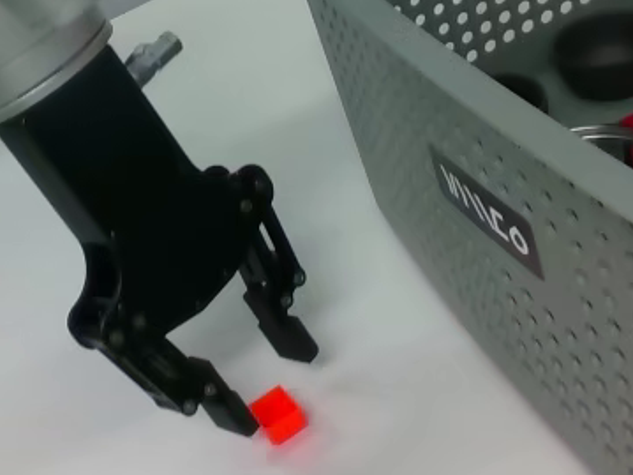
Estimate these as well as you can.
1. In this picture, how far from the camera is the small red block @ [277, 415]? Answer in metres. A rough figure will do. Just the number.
0.40
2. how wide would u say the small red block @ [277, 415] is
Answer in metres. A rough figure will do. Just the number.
0.02
